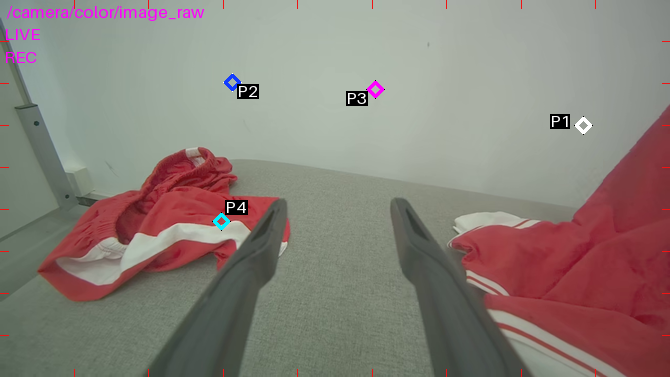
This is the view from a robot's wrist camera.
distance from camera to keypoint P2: 594 mm
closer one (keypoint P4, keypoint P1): keypoint P4
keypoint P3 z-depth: 561 mm
